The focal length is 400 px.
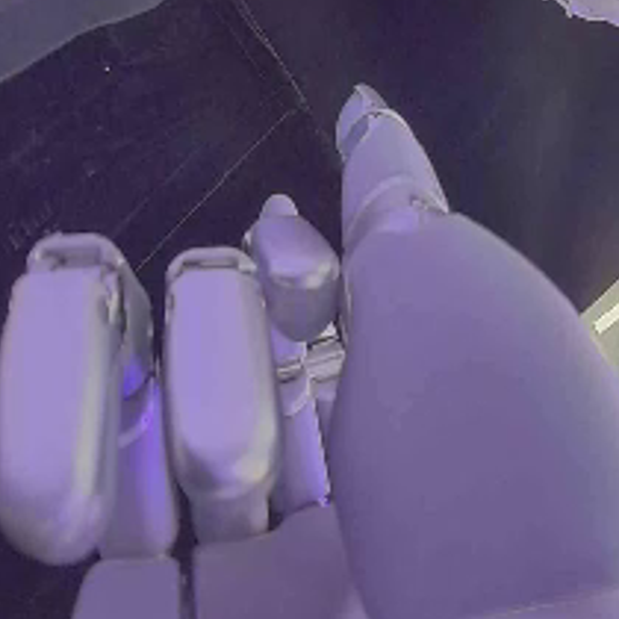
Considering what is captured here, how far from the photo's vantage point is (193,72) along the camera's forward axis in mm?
744

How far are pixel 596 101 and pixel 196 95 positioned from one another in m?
1.040

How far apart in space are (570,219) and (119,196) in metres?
1.234

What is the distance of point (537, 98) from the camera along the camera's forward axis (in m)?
0.885

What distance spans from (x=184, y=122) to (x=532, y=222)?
39.48 inches

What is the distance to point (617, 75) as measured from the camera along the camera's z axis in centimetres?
78.5

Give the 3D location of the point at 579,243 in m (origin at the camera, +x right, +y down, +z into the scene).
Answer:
(0.863, -0.161, 1.072)

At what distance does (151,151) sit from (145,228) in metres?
0.126

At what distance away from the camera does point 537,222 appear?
107.4cm

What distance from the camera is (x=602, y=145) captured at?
2.951 ft

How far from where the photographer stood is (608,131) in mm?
871

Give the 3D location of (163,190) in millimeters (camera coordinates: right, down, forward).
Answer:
(-309, -190, 798)

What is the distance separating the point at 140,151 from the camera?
0.756 metres

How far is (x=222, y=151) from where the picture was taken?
0.808 m

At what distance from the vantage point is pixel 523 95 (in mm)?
891

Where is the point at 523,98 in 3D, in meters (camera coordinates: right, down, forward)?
(0.563, -0.456, 0.896)
